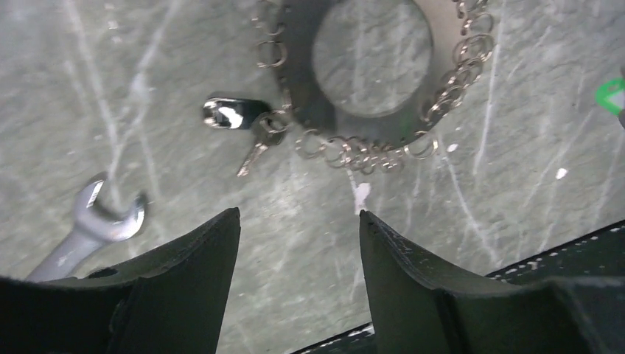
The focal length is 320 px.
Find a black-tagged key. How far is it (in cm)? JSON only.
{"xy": [231, 113], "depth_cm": 22.4}
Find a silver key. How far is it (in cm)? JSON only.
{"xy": [267, 127], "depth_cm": 22.9}
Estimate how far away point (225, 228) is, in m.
0.122
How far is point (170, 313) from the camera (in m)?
0.075
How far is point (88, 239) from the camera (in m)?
0.239
